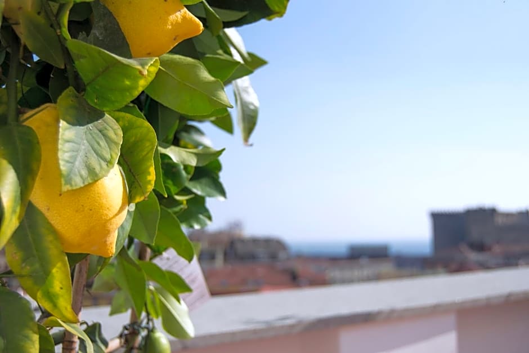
(1) How long is the ripe lemon at (77, 205)?
Solution: It comes to about 9.6 cm.
